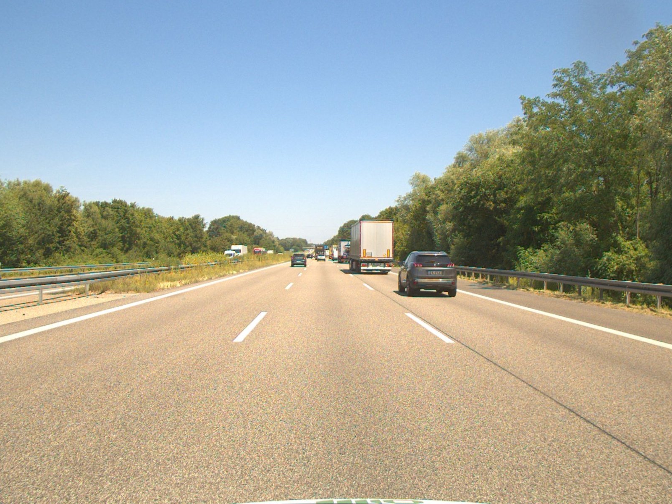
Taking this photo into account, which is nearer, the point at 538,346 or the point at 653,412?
the point at 653,412

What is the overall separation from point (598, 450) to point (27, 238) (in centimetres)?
6924

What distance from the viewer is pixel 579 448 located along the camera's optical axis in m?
5.38

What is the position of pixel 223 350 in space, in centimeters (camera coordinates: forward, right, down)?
(1057, -175, 147)

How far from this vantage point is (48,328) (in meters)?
13.5

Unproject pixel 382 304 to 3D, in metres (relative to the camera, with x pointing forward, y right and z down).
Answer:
(20.55, 1.41, 1.50)

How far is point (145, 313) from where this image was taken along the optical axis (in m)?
17.1

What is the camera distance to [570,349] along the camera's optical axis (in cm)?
1109

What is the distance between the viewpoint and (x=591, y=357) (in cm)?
1024

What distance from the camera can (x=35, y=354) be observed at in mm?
10067

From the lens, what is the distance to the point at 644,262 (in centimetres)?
3103

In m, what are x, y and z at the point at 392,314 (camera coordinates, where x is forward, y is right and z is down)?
(17.19, 1.43, 1.51)

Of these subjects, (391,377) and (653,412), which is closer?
(653,412)

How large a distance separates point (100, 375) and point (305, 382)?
2599 mm

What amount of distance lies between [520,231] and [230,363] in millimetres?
36395

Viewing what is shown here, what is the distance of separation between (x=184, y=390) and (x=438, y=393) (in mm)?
2811

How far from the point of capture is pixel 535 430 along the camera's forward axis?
596 centimetres

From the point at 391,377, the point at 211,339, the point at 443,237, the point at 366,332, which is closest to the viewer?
the point at 391,377

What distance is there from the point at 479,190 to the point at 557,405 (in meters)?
44.1

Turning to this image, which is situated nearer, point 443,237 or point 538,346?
point 538,346

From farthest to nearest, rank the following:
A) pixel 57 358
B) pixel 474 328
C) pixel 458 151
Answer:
1. pixel 458 151
2. pixel 474 328
3. pixel 57 358

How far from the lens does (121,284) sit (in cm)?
2561

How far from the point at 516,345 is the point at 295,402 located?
18.4 ft
